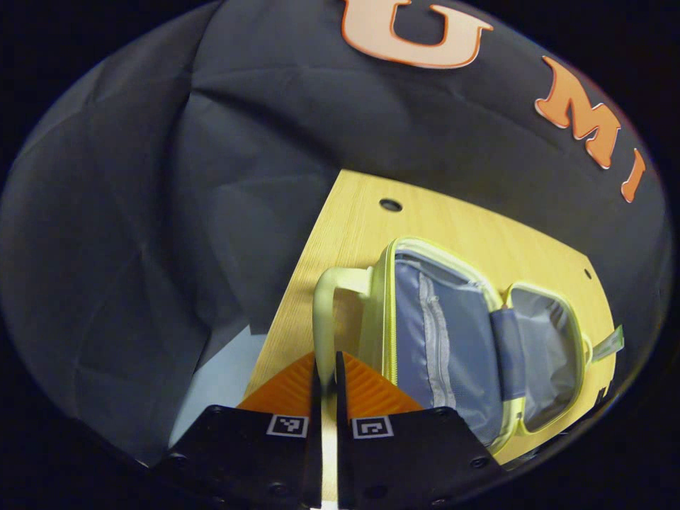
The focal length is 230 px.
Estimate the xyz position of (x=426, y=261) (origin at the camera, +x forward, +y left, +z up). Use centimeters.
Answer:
(25.4, -10.2, -0.9)

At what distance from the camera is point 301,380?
0.099 meters

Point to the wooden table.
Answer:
[360, 219]

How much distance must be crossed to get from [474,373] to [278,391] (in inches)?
8.07

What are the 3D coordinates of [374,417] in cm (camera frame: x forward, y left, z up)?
(6.6, -1.4, -7.2)

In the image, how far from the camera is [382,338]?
15.0cm

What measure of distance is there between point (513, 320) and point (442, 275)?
0.416ft

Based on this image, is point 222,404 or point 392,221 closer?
point 392,221

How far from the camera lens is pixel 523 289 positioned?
0.282 m

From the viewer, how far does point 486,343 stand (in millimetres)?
206

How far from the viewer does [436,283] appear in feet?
0.831

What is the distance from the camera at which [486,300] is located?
255 mm

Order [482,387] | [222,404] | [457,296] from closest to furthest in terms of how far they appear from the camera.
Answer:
[482,387], [457,296], [222,404]

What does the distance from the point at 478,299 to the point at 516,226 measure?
44.6cm

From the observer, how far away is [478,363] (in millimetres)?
186

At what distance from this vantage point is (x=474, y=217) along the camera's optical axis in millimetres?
474

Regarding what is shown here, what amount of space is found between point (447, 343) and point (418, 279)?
0.090 m

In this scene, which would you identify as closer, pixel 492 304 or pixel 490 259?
pixel 492 304

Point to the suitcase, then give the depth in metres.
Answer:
(445,333), 0.209 metres
